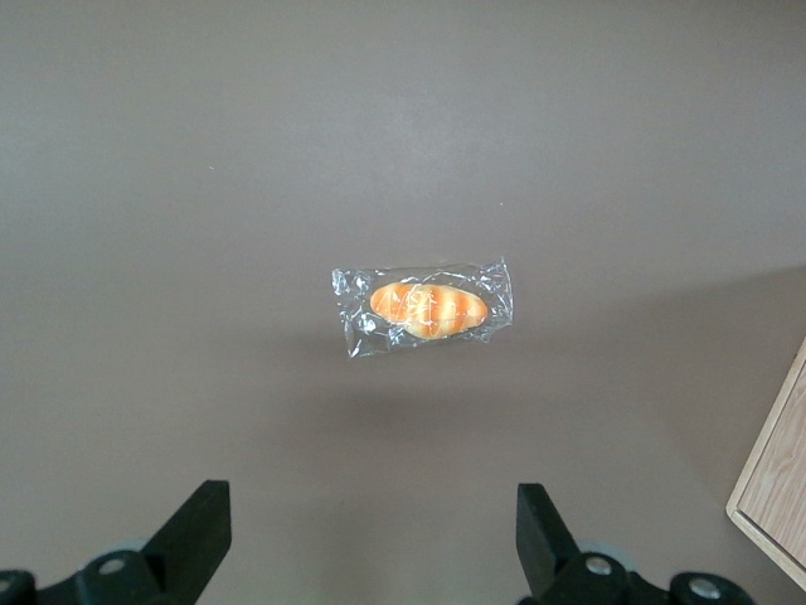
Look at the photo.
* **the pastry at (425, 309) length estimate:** 14 centimeters.
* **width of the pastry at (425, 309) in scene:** 7 centimeters.
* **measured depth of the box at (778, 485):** 54 centimeters.
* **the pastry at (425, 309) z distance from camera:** 58 centimeters.
